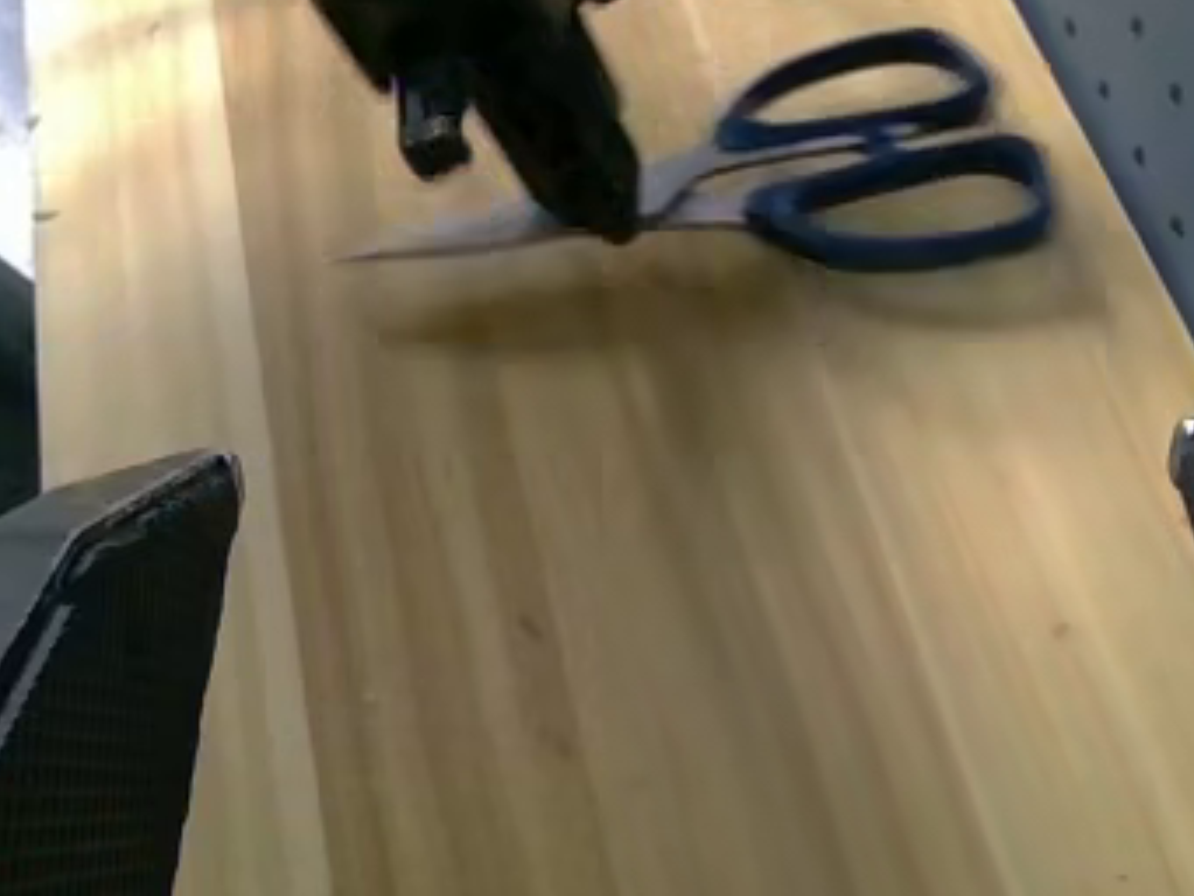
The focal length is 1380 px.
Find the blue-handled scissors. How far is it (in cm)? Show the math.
Position in the image: (786, 208)
Endpoints: (691, 150), (1034, 150)
Span in pixels = 1034 - 691 = 343 px
Actual span ≈ 9.4 cm
Distance from the camera = focal length · actual span / span in pixels = 1380 · 9.4 / 343 = 37.8 cm
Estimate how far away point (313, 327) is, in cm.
34.3
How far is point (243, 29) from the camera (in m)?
0.39
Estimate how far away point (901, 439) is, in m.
0.34
